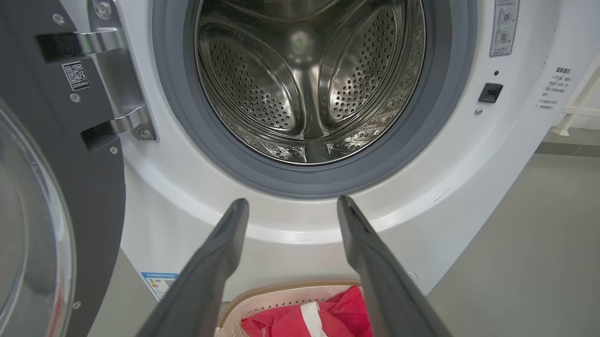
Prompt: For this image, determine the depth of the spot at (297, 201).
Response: Estimated at 32.8 centimeters.

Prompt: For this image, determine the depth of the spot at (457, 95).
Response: Estimated at 24.7 centimeters.

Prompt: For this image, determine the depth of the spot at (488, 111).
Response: Estimated at 26.0 centimeters.

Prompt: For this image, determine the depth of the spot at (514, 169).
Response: Estimated at 29.4 centimeters.

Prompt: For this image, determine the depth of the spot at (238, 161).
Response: Estimated at 28.8 centimeters.

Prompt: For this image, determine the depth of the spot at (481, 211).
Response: Estimated at 33.7 centimeters.

